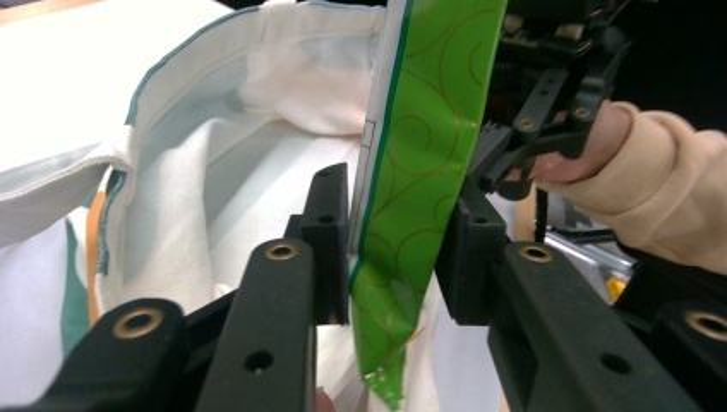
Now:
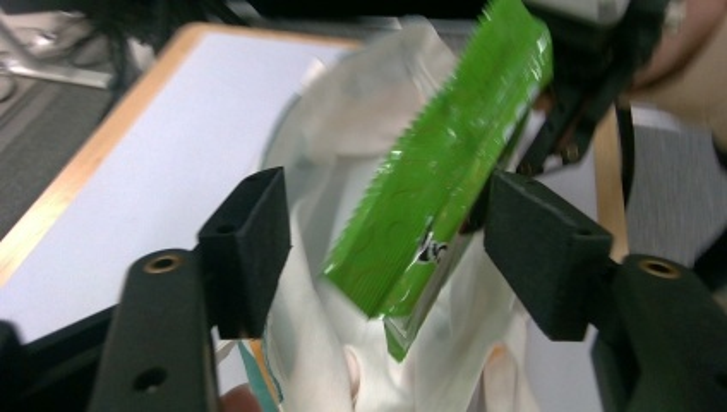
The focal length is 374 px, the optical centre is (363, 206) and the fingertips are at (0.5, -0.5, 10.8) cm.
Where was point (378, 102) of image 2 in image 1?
[332, 79]
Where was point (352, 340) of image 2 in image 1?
[225, 281]
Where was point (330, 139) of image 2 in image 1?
[272, 92]
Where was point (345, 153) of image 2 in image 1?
[283, 116]
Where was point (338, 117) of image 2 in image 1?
[289, 72]
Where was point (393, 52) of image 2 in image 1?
[360, 34]
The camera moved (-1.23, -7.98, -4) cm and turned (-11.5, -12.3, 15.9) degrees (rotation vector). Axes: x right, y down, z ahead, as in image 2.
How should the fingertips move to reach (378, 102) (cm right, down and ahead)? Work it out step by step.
In image 1: (332, 79)
Lens distortion: small
With the camera's turn undone = (332, 79) rotated by (11.5, 12.3, -15.9) degrees = (365, -7)
Shift in y = -7 - 102 = -109 px
Pixels from centre = -7 - 206 = -213 px
Depth = (focal length * move down - pixels from centre * move ahead) / shift = (374 * (-7.98) - (-213) * (-4)) / (-109) = (-2984.52 - 852) / (-109) = -3836.52 / (-109) = 35.2 cm
Right of the camera = (x - centre x) * depth / focal length = (378 - 363) * 35.2 / 374 = 1.4 cm
Down from the camera = (y - centre y) * depth / focal length = (102 - 206) * 35.2 / 374 = -9.8 cm
Offset = (right, down, depth) - fingertips = (1.4, -9.8, 35.2) - (0.5, -0.5, 10.8) = (0.9, -9.3, 24.4) cm
Is that point where the fingertips would close? no
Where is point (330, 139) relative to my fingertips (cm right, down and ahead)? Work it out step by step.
In image 1: (272, 92)
Lens distortion: small
With the camera's turn undone = (272, 92) rotated by (11.5, 12.3, -15.9) degrees = (310, 31)
Shift in y = 31 - 139 = -108 px
Pixels from centre = 31 - 206 = -175 px
Depth = (focal length * move down - pixels from centre * move ahead) / shift = (374 * (-7.98) - (-175) * (-4)) / (-108) = (-2984.52 - 700) / (-108) = -3684.52 / (-108) = 34.1 cm
Right of the camera = (x - centre x) * depth / focal length = (330 - 363) * 34.1 / 374 = -3.0 cm
Down from the camera = (y - centre y) * depth / focal length = (139 - 206) * 34.1 / 374 = -6.1 cm
Offset = (right, down, depth) - fingertips = (-3.0, -6.1, 34.1) - (0.5, -0.5, 10.8) = (-3.5, -5.6, 23.3) cm
Is that point where the fingertips would close? no
